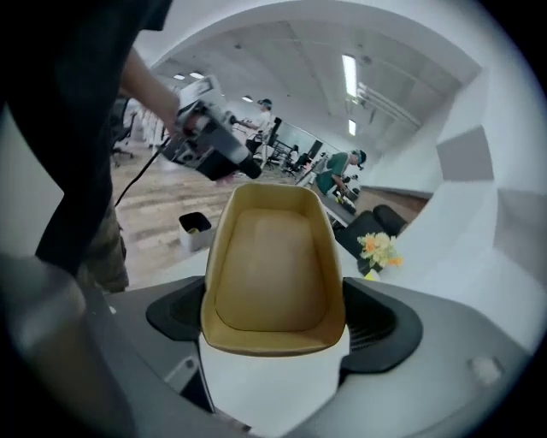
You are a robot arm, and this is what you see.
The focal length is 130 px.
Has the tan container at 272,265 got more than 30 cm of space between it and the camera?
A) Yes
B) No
B
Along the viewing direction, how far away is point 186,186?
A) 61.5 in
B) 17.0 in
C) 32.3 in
A
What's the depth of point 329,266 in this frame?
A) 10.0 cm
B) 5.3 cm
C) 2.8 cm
A
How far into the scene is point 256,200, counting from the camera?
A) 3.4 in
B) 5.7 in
B
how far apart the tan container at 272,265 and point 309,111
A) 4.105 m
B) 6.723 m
B
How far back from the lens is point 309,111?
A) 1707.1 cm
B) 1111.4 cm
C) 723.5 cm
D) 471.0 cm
D
